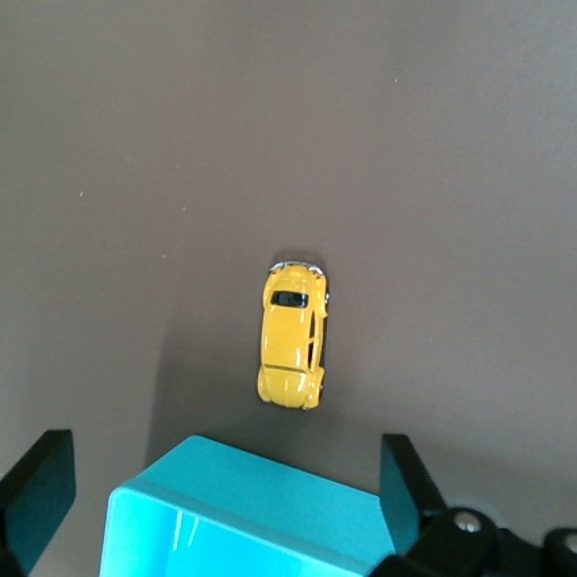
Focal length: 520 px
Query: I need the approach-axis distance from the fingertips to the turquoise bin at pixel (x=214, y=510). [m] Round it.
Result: ~0.15 m
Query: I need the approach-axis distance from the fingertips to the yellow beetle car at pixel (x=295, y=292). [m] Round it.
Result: ~0.20 m
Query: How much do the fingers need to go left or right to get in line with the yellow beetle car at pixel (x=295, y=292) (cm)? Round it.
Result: Right by 3 cm
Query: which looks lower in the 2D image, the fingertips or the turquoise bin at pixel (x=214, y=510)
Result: The turquoise bin at pixel (x=214, y=510)
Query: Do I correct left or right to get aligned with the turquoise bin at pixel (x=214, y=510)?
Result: Left
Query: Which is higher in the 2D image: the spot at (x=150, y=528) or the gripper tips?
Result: The gripper tips
